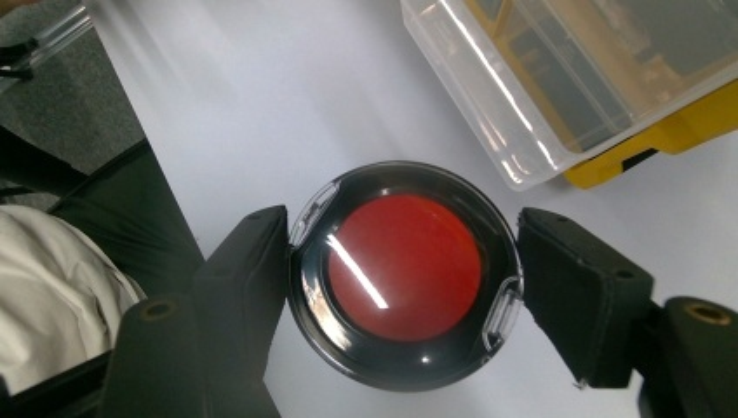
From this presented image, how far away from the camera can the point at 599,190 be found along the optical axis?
29.4 centimetres

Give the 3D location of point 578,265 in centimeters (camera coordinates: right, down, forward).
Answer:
(4.2, 1.1, 7.4)

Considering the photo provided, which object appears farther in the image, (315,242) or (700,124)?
(700,124)

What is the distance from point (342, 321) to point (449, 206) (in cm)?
3.8

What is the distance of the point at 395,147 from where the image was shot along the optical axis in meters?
0.320

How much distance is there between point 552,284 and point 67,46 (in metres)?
1.539

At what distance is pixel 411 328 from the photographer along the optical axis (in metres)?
0.087

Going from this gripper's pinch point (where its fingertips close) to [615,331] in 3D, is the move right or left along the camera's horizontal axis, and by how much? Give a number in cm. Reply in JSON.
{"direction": "right", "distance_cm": 3.6}

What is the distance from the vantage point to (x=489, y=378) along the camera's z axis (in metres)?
0.289

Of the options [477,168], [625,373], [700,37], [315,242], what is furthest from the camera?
[477,168]

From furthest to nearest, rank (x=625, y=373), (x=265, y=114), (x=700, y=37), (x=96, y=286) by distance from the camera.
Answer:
(x=96, y=286) > (x=265, y=114) > (x=700, y=37) > (x=625, y=373)

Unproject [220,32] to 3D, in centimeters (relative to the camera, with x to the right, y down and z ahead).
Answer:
(-13.9, -16.8, 35.6)

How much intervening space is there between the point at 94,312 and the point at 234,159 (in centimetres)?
21.7

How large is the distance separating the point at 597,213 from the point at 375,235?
0.269 m

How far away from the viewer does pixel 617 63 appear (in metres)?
0.191

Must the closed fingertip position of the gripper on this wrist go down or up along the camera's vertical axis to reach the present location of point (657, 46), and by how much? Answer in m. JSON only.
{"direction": "up", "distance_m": 0.083}

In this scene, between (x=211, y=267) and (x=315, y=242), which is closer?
(x=211, y=267)

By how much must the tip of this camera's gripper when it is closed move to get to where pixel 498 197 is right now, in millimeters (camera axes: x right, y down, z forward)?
(96, -18, 191)

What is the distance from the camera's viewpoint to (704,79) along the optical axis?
0.515ft

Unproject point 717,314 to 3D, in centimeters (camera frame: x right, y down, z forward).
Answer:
(5.8, 1.7, 6.3)

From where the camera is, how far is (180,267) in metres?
0.438

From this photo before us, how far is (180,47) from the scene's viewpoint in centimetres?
35.9

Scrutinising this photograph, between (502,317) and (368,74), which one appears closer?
(502,317)

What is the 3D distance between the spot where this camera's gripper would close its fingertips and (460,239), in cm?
2.7

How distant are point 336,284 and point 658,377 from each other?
0.205 ft

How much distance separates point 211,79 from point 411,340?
342mm

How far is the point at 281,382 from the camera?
311mm
